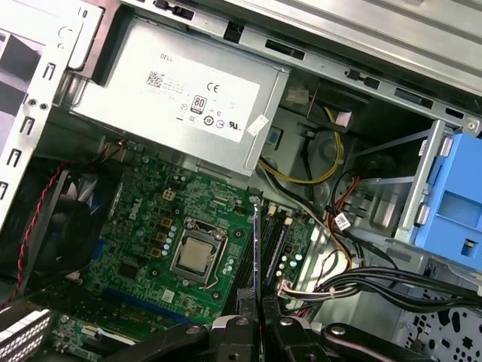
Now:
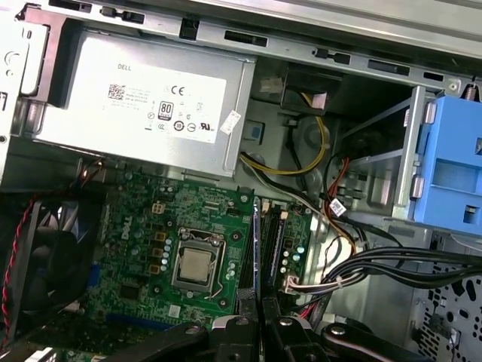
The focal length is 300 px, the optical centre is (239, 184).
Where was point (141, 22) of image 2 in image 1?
[190, 18]
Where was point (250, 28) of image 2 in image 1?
[291, 40]
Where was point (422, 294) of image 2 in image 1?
[407, 319]
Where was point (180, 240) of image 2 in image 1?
[185, 228]
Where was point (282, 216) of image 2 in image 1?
[286, 222]
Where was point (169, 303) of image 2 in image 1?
[164, 287]
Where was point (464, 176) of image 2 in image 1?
[468, 211]
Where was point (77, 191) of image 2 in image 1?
[98, 166]
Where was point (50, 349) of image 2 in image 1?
[47, 311]
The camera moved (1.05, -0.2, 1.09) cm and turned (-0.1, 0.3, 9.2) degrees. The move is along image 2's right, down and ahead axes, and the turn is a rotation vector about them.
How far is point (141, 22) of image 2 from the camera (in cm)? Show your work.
Match in image 1: (190, 18)
Lens distortion: small
With the camera's turn undone = (190, 18) rotated by (0.1, -0.3, -9.2) degrees = (162, 27)
Disparity in x = 162 − 141 = 21 px
Pixels from centre = 162 − 239 = -77 px
Depth = (focal length × move right − pixels from centre × move ahead) / disparity = (300 × 1.05 − (-77) × 1.09) / 21 = (315 − (-83.93)) / 21 = 398.93 / 21 = 19.0 cm
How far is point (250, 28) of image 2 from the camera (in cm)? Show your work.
Match in image 1: (291, 40)
Lens distortion: small
With the camera's turn undone = (291, 40) rotated by (0.1, -0.3, -9.2) degrees = (266, 33)
Disparity in x = 266 − 250 = 16 px
Pixels from centre = 266 − 239 = 27 px
Depth = (focal length × move right − pixels from centre × move ahead) / disparity = (300 × 1.05 − 27 × 1.09) / 16 = (315 − 29.43) / 16 = 285.57 / 16 = 17.8 cm
